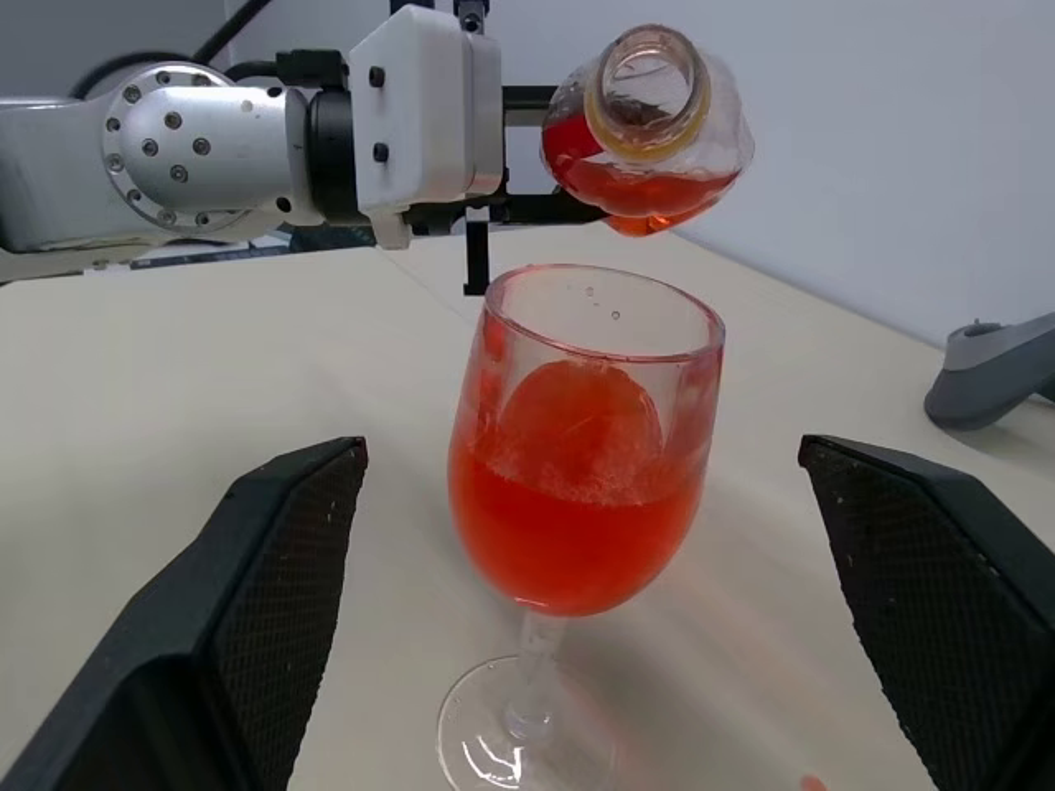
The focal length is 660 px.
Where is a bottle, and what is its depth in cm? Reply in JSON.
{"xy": [647, 135], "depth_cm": 18.3}
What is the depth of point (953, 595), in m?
0.068
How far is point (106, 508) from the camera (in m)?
0.340
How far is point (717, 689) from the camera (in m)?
0.275
